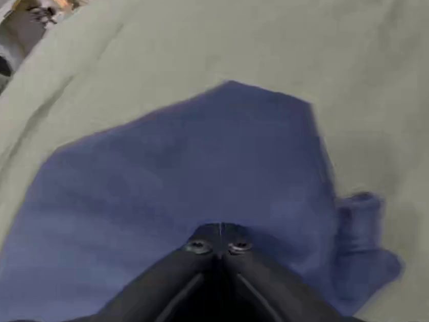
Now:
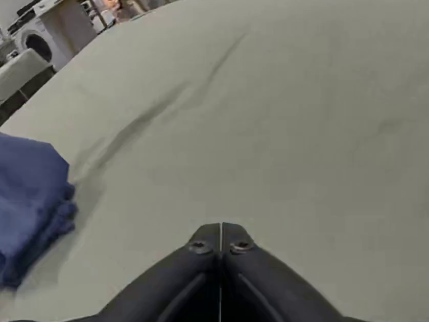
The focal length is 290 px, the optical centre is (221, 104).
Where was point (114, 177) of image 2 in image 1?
[25, 160]
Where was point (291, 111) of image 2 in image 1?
[146, 65]
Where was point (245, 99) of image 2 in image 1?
[118, 65]
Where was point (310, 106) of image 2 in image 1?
[161, 56]
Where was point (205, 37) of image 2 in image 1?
[111, 17]
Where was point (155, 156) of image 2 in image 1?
[50, 134]
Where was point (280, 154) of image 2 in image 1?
[126, 107]
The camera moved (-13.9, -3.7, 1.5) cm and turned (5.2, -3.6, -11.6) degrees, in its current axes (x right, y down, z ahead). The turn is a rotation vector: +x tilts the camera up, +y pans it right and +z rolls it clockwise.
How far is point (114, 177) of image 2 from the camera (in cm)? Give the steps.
In image 1: (25, 160)
Lens distortion: too large to triangulate
Depth by eye: about 35.5 cm
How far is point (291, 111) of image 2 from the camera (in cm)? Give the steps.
In image 1: (146, 65)
Lens distortion: small
Corrected for the turn = (146, 65) rotated by (-5.2, 3.6, 11.6) degrees = (172, 80)
Shift in x = 172 - 291 = -119 px
Pixels from centre = 172 - 221 = -49 px
Depth = (focal length * move right - pixels from centre * move ahead) / shift = (290 * (-13.9) - (-49) * 1.5) / (-119) = (-4031 - (-73.5)) / (-119) = -3957.5 / (-119) = 33.3 cm
